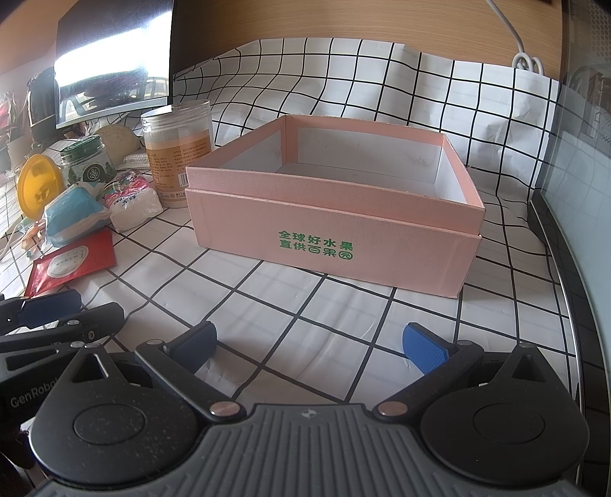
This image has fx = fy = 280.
| camera depth of the spot at x=173, y=35 | 0.294 metres |
| the spot at x=519, y=100 / the spot at x=317, y=124 distance | 0.250 metres |
| proximity winner the spot at x=317, y=124 vs the spot at x=352, y=366 | The spot at x=352, y=366 |
| the spot at x=519, y=100 depth | 0.223 metres |
| camera-to-spot at x=493, y=182 distance | 0.302 metres |
